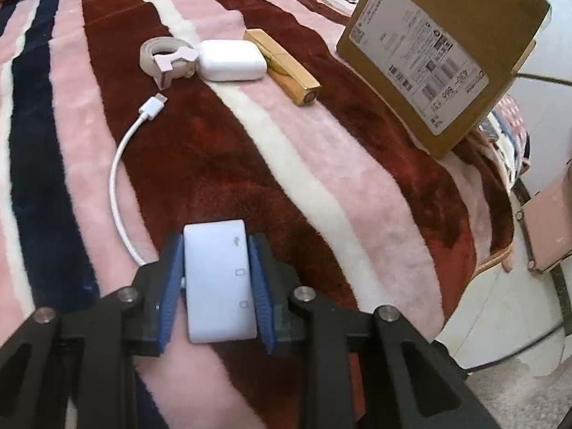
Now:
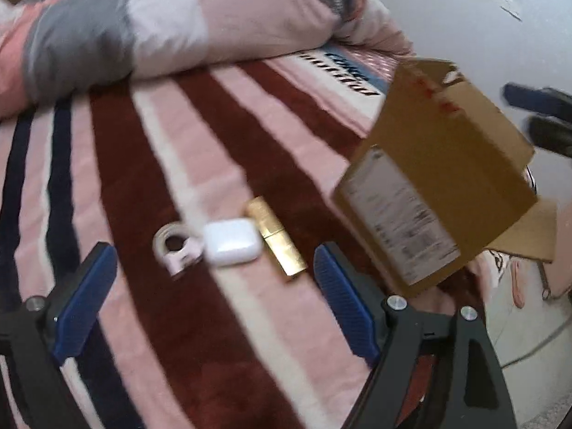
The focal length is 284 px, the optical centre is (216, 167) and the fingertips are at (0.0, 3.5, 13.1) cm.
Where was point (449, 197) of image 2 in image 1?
[465, 14]
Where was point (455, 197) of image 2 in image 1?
[471, 14]
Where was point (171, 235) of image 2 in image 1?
[160, 47]
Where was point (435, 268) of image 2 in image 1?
[464, 105]
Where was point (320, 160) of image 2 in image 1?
[321, 24]
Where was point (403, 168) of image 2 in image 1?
out of view
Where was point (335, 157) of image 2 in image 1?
[335, 25]
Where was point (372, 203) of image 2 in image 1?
[383, 42]
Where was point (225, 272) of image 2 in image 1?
[224, 87]
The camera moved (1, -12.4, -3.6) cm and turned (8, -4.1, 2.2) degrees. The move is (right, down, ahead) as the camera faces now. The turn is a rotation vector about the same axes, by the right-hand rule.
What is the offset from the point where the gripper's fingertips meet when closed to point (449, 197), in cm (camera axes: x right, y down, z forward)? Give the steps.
Match in image 1: (465, 14)
Lens distortion: too large to triangulate
Estimated depth ≈ 15.9 cm
Right of the camera ≈ 17.6 cm
Down from the camera ≈ 2.2 cm
Offset = (right, down, depth) - fingertips = (17.6, 2.2, 15.9) - (0.0, 3.5, 13.1) = (17.6, -1.3, 2.8) cm
Between the fingers? no
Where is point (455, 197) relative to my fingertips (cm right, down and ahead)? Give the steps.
Match in image 1: (471, 14)
Lens distortion: too large to triangulate
Estimated depth ≈ 15.3 cm
Right of the camera ≈ 17.7 cm
Down from the camera ≈ 2.2 cm
Offset = (right, down, depth) - fingertips = (17.7, 2.2, 15.3) - (0.0, 3.5, 13.1) = (17.7, -1.3, 2.2) cm
Between the fingers? no
